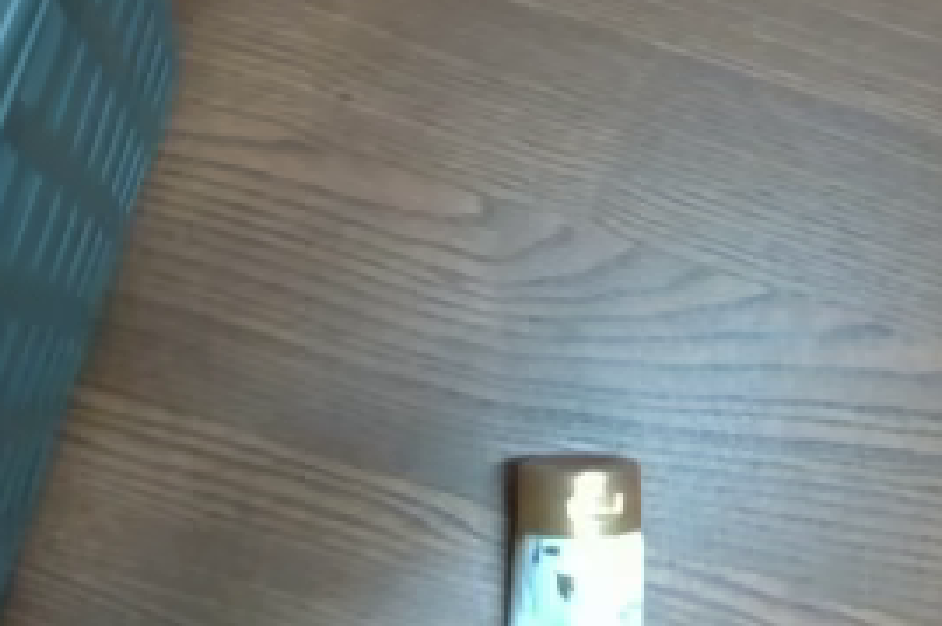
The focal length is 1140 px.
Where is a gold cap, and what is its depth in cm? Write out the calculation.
Position in the image: (572, 494)
Edges: (516, 494), (639, 494)
Apparent span = 639 − 516 = 123 px
Real span ≈ 4.7 cm
Distance from the camera = focal length × real span ÷ apparent span = 1140 × 4.7 ÷ 123 = 43.6 cm
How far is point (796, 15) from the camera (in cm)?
51.4
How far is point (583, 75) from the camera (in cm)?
49.6
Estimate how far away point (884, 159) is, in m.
0.51
